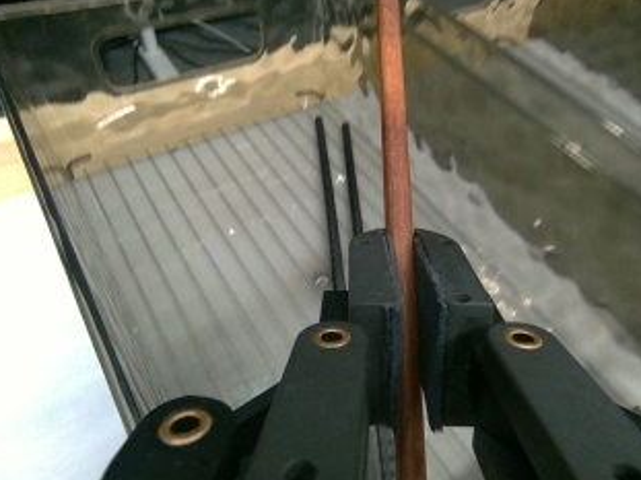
Depth to the spot at (1, 277), please.
Answer:
197 mm
Which is farther from the spot the photo was taken from, the spot at (64, 237) or the spot at (110, 89)?
Answer:
the spot at (110, 89)
How far is the spot at (110, 89) to the spot at (609, 174)?
Answer:
225 mm
How far back from the lens is the spot at (501, 163)?
Answer:
179 mm
For this photo, is the spot at (609, 174) or the spot at (275, 266) closer to the camera?
Answer:
the spot at (609, 174)
What is the depth value of the spot at (27, 188)?
Answer:
229 mm
Give me the direct distance from the spot at (64, 237) to the spot at (501, 163).
Answer:
155 mm
